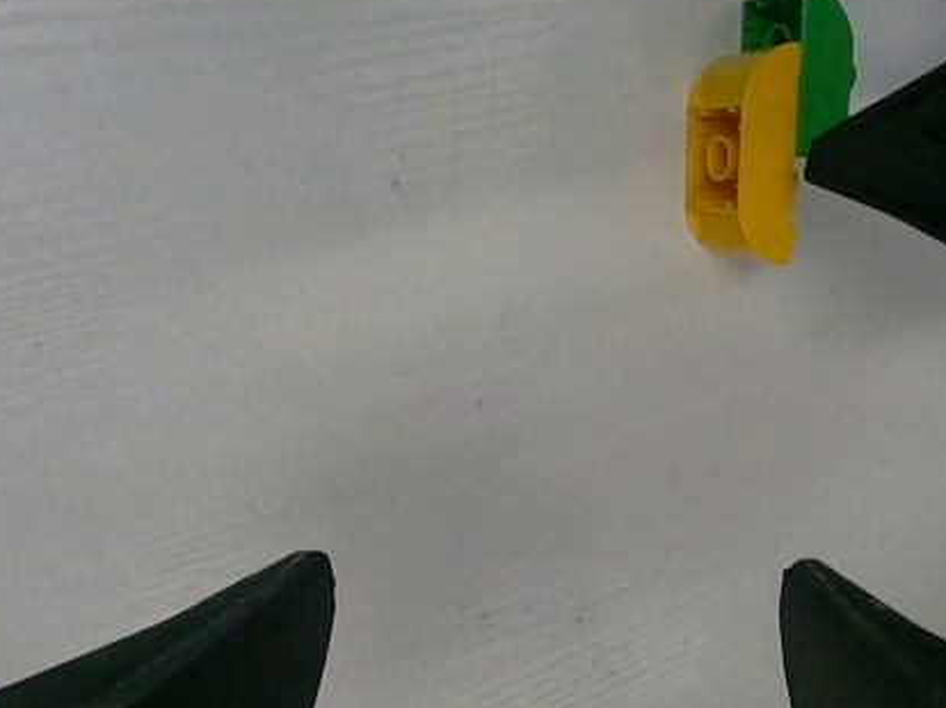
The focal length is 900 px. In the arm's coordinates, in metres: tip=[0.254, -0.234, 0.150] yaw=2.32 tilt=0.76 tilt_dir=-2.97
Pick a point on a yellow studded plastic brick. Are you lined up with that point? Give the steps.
Yellow studded plastic brick: pixel (746, 94)
Where the gripper would land if it went straight down: (357, 422)
Gap right in the picture ≈ 0.107 m
Gap up in the picture ≈ 0.093 m
Picture right, in the arm's axes = (cos(yaw), sin(yaw)) = (cos(2.32), sin(2.32)) = (-0.681, 0.732)
Picture up, in the arm's axes = (-sin(yaw), cos(yaw)) = (-0.732, -0.681)
Move = gap right * picture right + gap up * picture up = 0.107 * (-0.681, 0.732) + 0.093 * (-0.732, -0.681) = (-0.141, 0.015) m
Target = tip + move = (0.254, -0.234) + (-0.141, 0.015) = (0.113, -0.219) m
Length of the move = sqrt((-0.141)^2 + 0.015^2) = 0.142 m
Lined up (within 0.02 m)? 0.142 >= 0.02, so no
